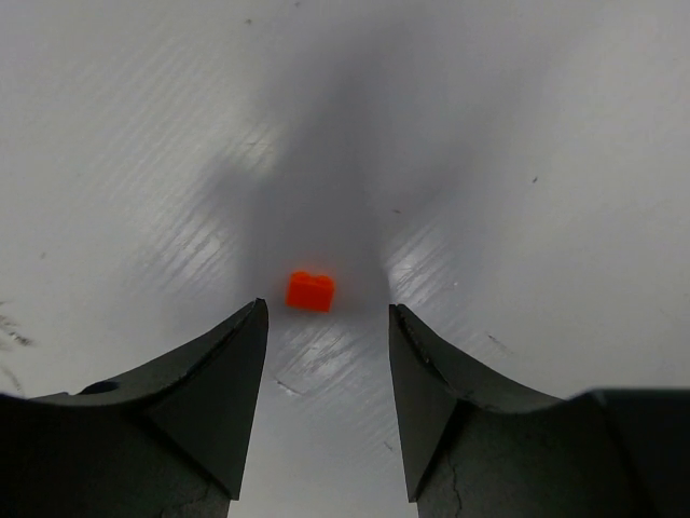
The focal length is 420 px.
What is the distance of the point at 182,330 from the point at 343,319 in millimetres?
60

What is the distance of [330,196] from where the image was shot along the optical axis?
0.479 ft

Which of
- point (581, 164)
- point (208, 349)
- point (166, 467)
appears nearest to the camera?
point (166, 467)

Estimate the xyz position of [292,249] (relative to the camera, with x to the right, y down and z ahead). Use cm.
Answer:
(-1.8, -0.4, 15.1)

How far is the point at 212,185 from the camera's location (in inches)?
5.58

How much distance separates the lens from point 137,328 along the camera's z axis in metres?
0.15

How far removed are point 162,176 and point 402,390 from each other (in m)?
0.10

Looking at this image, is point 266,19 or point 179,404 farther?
point 266,19

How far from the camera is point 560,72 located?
0.14 meters

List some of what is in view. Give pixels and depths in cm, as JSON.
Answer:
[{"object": "lone orange brick", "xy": [309, 289], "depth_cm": 15.0}]

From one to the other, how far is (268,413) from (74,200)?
106 millimetres

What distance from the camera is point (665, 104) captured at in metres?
0.14

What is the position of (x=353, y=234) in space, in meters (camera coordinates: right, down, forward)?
(0.003, -0.010, 0.151)

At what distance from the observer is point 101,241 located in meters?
0.14

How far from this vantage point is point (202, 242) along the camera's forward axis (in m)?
0.15

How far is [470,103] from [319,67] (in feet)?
0.17

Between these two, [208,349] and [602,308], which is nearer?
[208,349]

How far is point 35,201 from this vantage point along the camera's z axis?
13.9cm
